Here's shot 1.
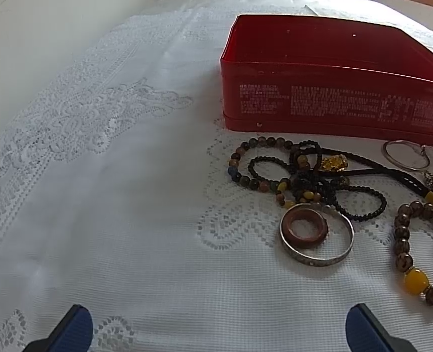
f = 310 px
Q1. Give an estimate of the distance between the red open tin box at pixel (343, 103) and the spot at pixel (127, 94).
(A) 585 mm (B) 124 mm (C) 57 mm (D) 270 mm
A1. D

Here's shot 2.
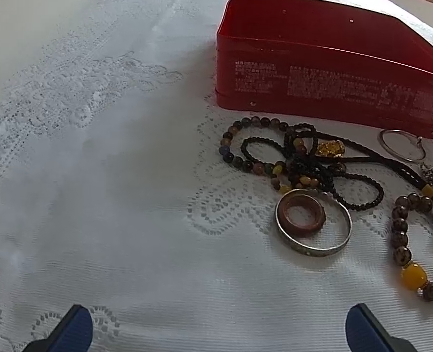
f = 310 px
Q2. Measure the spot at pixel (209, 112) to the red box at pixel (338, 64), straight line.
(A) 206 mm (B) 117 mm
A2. B

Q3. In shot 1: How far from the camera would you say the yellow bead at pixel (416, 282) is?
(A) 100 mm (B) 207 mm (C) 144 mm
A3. C

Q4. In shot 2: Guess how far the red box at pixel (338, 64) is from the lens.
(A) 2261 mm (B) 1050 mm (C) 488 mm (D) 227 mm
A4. D

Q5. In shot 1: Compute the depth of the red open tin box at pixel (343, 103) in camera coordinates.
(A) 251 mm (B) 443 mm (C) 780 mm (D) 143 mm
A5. A

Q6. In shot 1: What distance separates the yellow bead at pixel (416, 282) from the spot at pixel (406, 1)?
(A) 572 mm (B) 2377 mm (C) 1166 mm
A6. B

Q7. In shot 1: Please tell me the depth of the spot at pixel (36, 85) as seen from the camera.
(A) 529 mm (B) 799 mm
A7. A

